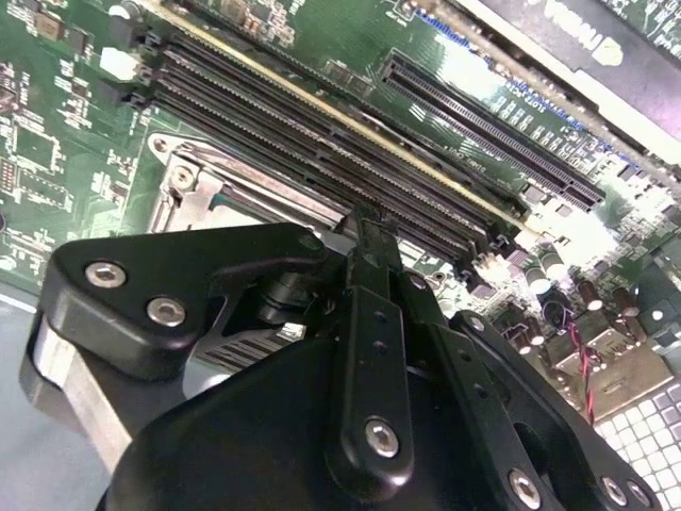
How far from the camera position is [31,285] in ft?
0.70

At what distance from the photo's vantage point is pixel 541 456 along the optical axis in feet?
0.29

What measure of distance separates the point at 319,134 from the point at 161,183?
0.219ft

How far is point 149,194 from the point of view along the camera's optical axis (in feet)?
0.57

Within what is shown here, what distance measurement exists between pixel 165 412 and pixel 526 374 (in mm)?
83

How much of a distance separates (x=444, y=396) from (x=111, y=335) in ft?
0.20

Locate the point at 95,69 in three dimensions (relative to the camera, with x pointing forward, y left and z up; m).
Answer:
(0.146, 0.085, 0.064)

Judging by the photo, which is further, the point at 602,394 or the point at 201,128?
the point at 602,394

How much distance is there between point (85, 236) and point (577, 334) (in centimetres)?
21.9

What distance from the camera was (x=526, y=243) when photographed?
0.15 meters

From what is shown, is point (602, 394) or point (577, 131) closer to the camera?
point (577, 131)

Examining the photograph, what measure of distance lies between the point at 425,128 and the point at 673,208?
9.9 cm

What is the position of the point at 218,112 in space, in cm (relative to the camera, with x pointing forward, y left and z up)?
(14.8, 4.2, 5.0)

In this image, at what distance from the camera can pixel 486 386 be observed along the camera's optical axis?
3.33 inches

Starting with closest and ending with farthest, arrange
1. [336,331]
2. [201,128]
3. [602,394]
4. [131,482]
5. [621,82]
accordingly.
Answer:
[131,482], [621,82], [336,331], [201,128], [602,394]

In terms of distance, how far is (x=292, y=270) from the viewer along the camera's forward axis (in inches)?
4.08

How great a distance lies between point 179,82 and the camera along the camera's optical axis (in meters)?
0.14

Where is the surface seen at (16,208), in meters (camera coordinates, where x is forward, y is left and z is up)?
(0.185, 0.143, 0.020)

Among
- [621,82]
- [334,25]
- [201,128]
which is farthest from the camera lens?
[201,128]

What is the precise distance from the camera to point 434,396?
86 mm

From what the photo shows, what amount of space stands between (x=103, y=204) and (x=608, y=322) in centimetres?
22.1

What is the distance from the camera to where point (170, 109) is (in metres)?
0.15
